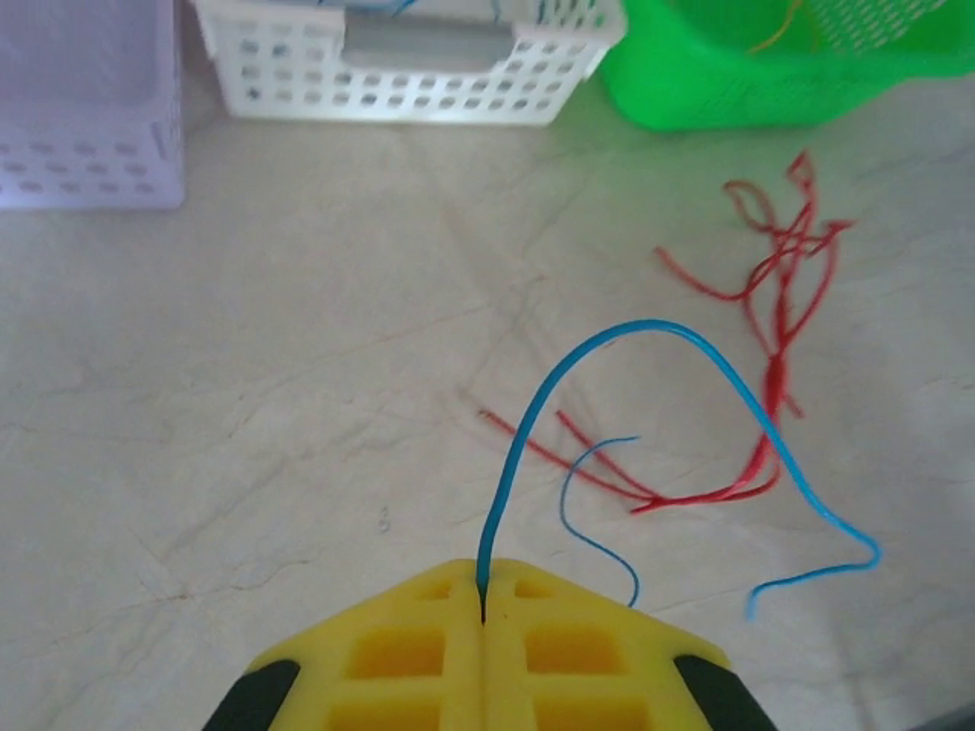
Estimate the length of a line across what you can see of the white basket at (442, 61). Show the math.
Real size ≈ 19.3 cm
Edges: (217, 62), (599, 62)
Size in the image = 599 − 217 = 382 px
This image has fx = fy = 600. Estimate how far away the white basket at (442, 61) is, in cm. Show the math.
Distance = focal length × real size / size in the image = 600 × 19.3 / 382 = 30.3 cm
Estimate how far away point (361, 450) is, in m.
0.287
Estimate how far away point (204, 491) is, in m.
0.263
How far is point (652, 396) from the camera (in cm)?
33.8
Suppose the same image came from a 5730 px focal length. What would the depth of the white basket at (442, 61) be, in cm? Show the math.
Distance = focal length × real size / size in the image = 5730 × 19.3 / 382 = 289.5 cm
